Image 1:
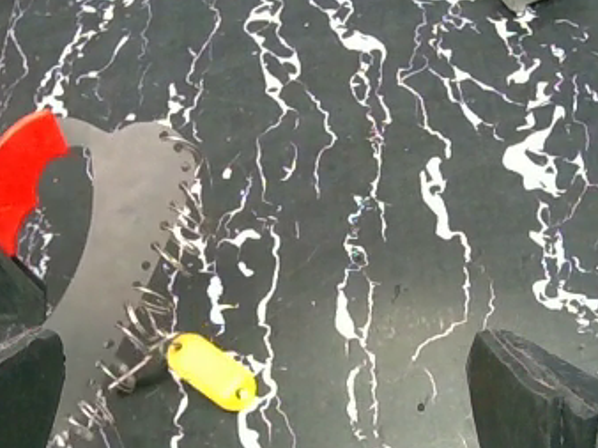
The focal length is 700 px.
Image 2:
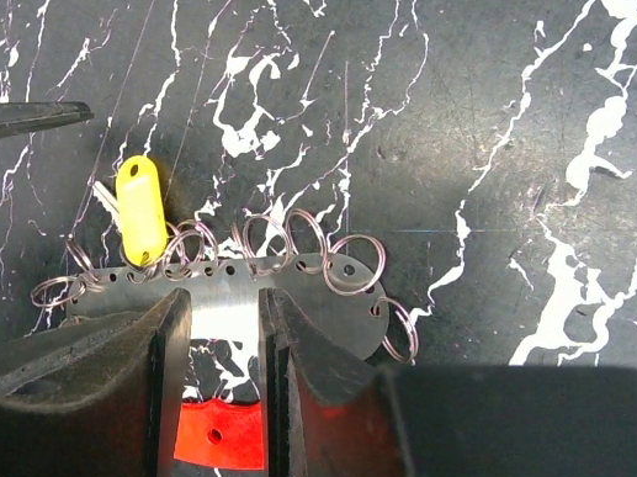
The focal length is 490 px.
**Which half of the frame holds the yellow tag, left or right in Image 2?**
left

